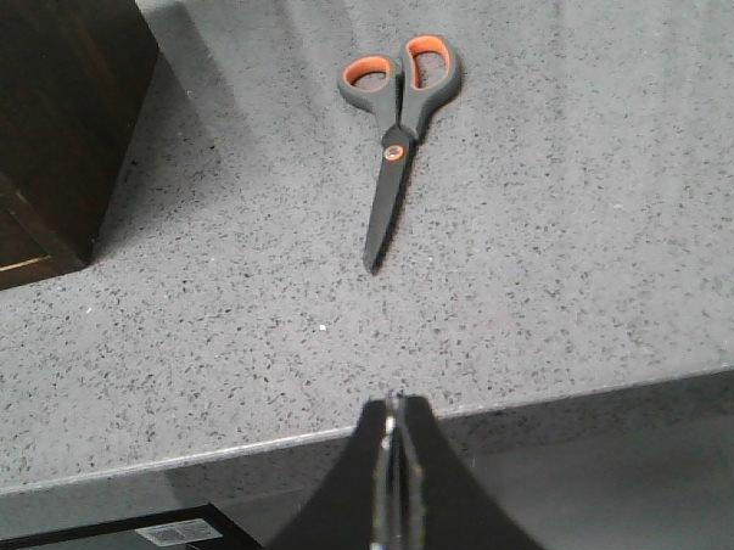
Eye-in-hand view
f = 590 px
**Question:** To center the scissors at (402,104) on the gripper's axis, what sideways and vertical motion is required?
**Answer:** 8 millimeters right, 44 millimeters up.

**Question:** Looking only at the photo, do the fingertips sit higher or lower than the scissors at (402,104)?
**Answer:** Lower.

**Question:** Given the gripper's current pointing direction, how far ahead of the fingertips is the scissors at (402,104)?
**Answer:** 276 millimeters forward.

